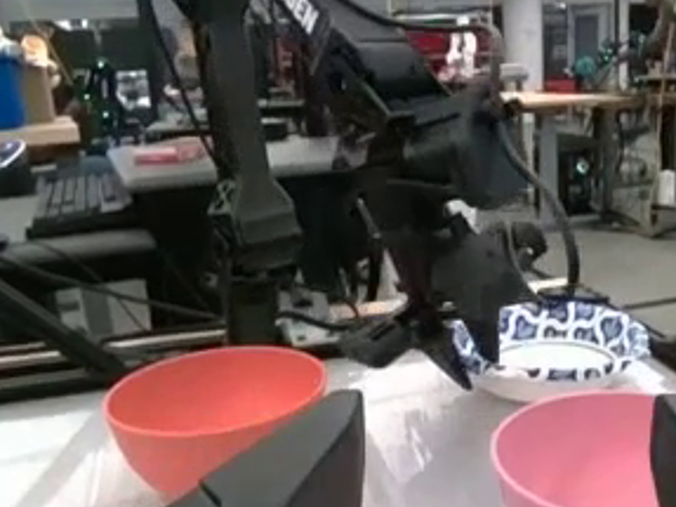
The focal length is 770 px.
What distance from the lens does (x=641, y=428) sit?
44.8cm

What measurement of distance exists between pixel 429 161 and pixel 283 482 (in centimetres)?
44.6

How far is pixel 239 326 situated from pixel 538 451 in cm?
37.8

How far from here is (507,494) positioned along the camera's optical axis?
378mm

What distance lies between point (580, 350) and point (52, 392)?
494 mm

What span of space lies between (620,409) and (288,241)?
366 millimetres

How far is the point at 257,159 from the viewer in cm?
70.3

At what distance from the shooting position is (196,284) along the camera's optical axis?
1.201m

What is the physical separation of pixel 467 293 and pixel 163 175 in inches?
29.12

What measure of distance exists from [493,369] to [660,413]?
1.661 ft

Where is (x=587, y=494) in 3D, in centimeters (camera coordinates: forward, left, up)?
(44.1, -15.2, -14.6)

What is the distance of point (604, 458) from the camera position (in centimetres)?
45.1

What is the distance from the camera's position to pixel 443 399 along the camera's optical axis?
633mm

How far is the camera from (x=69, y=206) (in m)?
1.264

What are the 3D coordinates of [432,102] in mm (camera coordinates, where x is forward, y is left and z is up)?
(525, -66, 103)

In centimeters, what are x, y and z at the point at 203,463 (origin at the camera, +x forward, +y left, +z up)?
(48.3, 8.2, -13.2)

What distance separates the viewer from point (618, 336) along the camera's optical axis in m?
0.660

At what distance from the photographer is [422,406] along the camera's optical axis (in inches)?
24.21
